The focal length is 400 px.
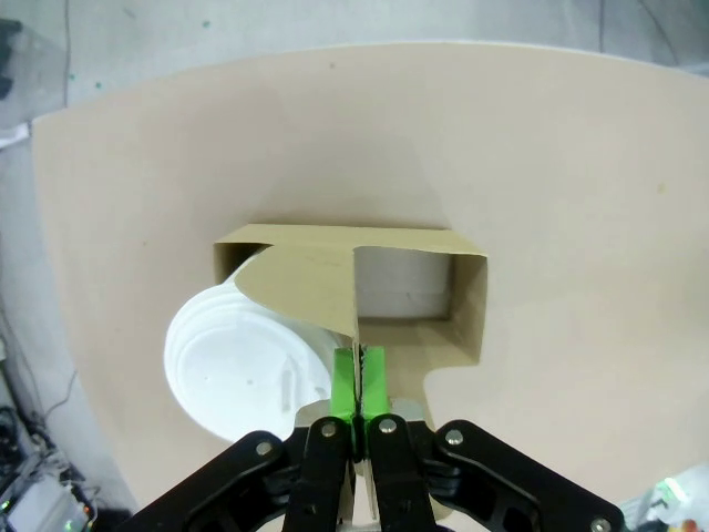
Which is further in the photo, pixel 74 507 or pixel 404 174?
pixel 74 507

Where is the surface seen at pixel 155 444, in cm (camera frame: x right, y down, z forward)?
(-22.3, 19.5, 38.5)

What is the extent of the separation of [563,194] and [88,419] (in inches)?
71.02

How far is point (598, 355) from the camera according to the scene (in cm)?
37.7

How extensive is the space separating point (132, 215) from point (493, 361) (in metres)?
0.37

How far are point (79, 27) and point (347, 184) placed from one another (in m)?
1.44

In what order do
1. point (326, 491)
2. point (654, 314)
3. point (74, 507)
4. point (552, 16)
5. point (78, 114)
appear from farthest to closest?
1. point (74, 507)
2. point (552, 16)
3. point (654, 314)
4. point (78, 114)
5. point (326, 491)

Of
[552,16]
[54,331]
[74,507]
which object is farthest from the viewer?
[74,507]

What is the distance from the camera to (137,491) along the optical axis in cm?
40.3

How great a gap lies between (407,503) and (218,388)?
0.414 feet

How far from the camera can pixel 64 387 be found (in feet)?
4.32

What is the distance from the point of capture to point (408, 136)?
31.8cm

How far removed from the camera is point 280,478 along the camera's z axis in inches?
3.93

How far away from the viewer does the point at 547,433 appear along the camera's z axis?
0.40 m

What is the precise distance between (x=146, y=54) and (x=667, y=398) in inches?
60.53

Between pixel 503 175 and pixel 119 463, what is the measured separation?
529 mm

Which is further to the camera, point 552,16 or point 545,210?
point 552,16

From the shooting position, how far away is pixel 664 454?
430 mm

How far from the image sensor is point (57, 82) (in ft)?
3.43

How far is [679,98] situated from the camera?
30.8cm

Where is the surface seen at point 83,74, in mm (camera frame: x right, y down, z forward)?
(-937, -683, 1046)

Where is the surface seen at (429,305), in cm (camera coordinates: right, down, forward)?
(6.7, 3.0, 35.4)

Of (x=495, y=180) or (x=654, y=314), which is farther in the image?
(x=654, y=314)
